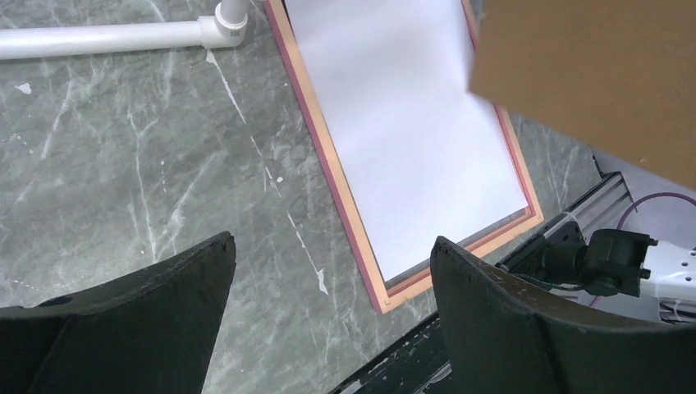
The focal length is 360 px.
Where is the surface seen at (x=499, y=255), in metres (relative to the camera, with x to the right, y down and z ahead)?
(0.242, 0.089, 0.560)

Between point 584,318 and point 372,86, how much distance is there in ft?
1.533

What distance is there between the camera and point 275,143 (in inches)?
16.99

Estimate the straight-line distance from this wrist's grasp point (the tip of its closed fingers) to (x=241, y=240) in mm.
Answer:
278

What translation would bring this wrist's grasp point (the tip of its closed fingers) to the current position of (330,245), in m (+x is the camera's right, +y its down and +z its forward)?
(-0.015, 0.041, 0.295)

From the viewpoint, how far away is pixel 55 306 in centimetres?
7.1

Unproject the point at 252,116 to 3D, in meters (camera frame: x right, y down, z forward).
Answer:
(-0.113, -0.099, 0.424)

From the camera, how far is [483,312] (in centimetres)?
9.2

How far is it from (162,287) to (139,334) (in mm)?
13

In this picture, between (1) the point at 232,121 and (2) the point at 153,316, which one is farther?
(1) the point at 232,121

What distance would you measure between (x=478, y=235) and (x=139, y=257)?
45.3 centimetres

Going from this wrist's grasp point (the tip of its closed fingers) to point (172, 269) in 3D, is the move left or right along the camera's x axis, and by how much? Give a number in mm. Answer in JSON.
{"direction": "left", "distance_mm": 43}

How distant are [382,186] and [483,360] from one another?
1.302 feet

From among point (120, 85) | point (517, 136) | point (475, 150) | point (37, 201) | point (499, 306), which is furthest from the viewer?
point (517, 136)

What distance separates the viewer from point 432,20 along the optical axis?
554 mm

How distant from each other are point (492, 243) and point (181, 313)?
0.510 m

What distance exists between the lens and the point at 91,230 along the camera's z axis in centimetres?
34.3

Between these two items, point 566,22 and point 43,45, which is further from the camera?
point 566,22

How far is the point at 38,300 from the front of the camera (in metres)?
0.320

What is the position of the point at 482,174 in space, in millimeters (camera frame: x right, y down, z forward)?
(215, -40, 563)

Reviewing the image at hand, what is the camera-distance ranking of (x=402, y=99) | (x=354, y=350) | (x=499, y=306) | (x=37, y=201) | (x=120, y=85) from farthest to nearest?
(x=402, y=99)
(x=354, y=350)
(x=120, y=85)
(x=37, y=201)
(x=499, y=306)

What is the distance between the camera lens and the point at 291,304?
0.417m

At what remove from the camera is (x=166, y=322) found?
0.303ft

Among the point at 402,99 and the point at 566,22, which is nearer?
the point at 566,22

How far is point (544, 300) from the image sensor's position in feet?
0.269

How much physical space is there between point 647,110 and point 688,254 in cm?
21.9

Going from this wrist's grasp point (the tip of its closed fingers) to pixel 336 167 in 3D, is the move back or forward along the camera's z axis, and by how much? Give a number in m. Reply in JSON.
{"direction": "forward", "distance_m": 0.285}
